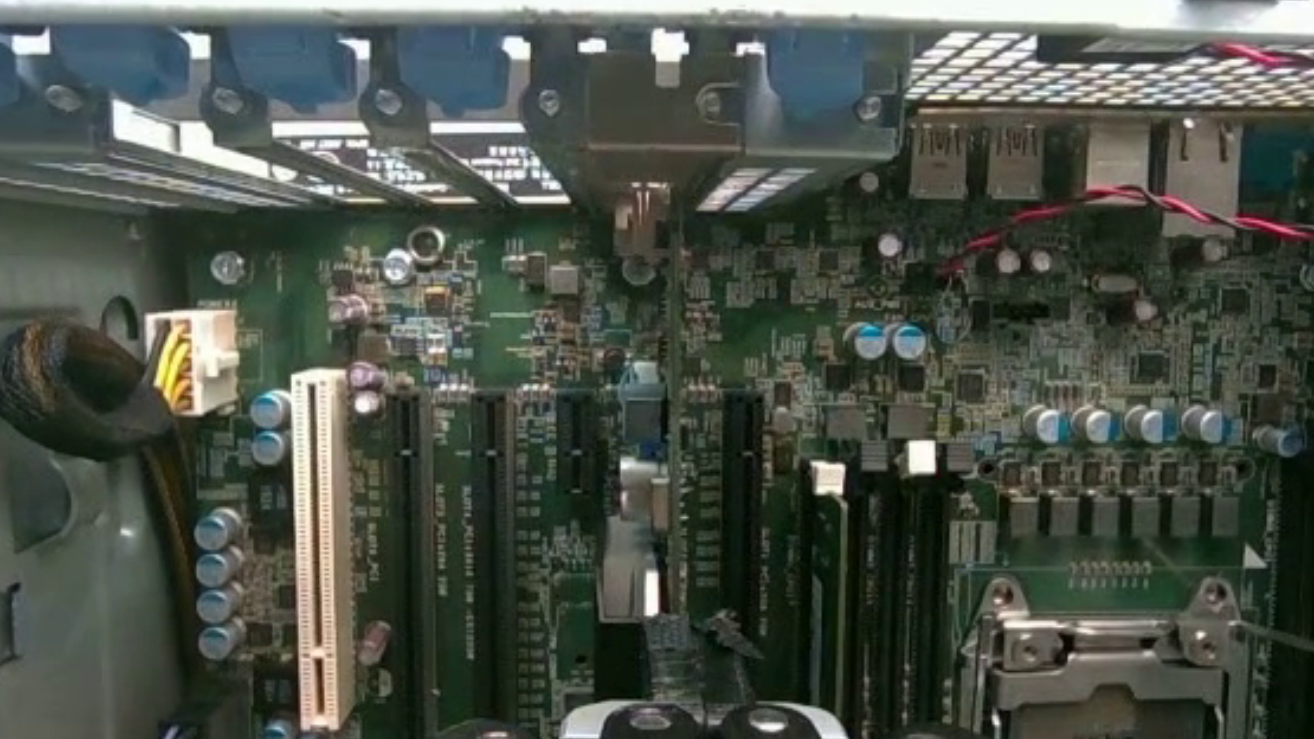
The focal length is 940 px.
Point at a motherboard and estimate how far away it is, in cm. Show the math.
Location: (952, 474)
Opposite edges: (197, 445), (1278, 484)
Apparent size = sqrt((1278 - 197)**2 + (484 - 445)**2) = 1082 px
True size ~ 27.3 cm
Distance = focal length * true size / apparent size = 940 * 27.3 / 1082 = 23.7 cm
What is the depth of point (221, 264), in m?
0.226
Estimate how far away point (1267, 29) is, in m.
0.081
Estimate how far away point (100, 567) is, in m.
0.203
